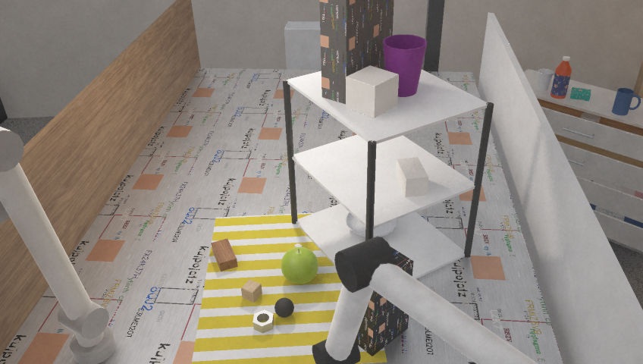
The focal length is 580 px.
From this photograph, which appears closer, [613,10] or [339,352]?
[339,352]

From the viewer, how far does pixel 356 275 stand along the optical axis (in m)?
0.668

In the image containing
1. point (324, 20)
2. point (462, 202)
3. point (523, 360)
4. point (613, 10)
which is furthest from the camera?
point (613, 10)

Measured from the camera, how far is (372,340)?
3.501 ft

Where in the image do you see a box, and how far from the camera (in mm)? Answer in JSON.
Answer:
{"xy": [371, 91], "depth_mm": 1051}

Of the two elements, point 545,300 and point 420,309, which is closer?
point 420,309

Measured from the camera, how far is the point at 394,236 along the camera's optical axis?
1.382 m

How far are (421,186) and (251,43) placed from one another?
2.918 m

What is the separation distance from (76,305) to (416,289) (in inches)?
25.80

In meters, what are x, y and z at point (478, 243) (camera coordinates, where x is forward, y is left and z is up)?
(1.363, -0.369, -0.146)

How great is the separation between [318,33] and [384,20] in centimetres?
148.6

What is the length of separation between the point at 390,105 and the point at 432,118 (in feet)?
0.279

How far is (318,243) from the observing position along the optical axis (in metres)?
1.367

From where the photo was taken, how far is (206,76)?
2.231 metres

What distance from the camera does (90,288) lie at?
49.85 inches

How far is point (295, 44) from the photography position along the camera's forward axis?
262.3 centimetres

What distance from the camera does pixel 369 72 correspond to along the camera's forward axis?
109.5 cm

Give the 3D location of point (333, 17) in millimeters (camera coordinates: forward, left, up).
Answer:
(1051, -21, 299)
